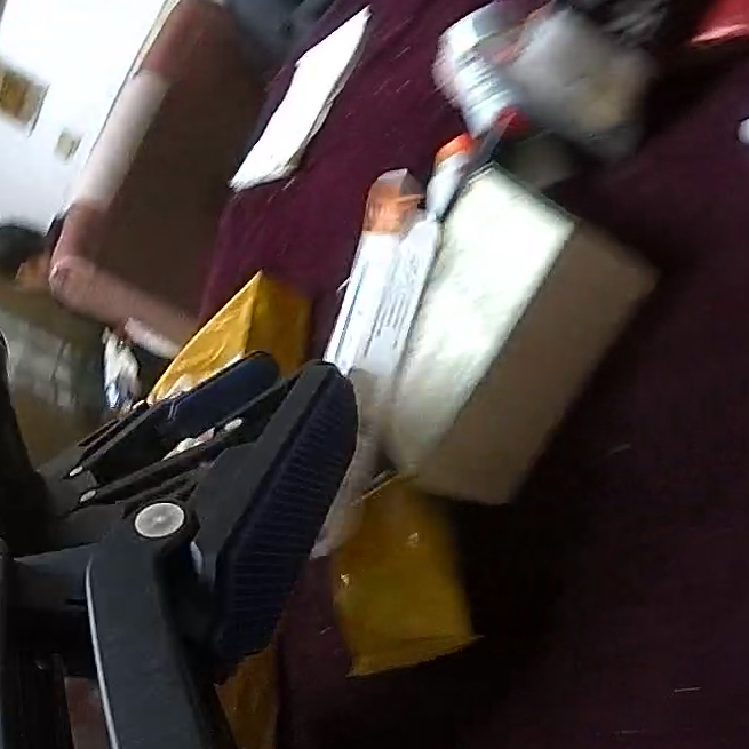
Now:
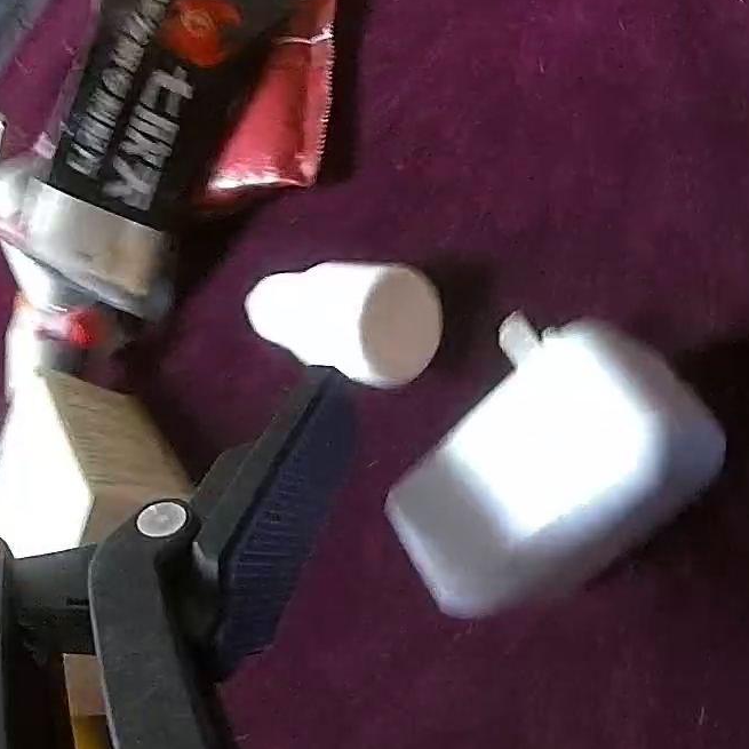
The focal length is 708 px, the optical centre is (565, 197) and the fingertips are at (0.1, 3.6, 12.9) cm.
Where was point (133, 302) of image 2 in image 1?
[601, 133]
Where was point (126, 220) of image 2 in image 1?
[624, 49]
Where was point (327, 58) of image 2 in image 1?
out of view
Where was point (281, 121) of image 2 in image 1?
out of view
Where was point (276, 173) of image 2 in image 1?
out of view
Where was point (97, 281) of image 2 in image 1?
[577, 108]
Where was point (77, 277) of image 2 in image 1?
[556, 103]
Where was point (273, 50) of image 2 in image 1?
out of view
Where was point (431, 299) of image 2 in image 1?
out of view
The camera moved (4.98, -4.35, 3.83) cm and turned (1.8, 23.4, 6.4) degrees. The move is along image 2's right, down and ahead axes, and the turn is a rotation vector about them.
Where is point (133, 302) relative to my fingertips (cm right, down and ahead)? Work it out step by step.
In image 1: (601, 133)
Lens distortion: too large to triangulate
Depth ≈ 18.5 cm
Right of the camera ≈ -13.2 cm
Down from the camera ≈ 3.2 cm
Offset = (right, down, depth) − fingertips = (-13.2, 3.2, 18.5) − (0.1, 3.6, 12.9) = (-13.3, -0.4, 5.6) cm
Between the fingers? no
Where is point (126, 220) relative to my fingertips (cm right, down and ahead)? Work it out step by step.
In image 1: (624, 49)
Lens distortion: too large to triangulate
Depth ≈ 17.6 cm
Right of the camera ≈ -12.7 cm
Down from the camera ≈ 0.7 cm
Offset = (right, down, depth) − fingertips = (-12.7, 0.7, 17.6) − (0.1, 3.6, 12.9) = (-12.8, -2.9, 4.7) cm
Between the fingers? no
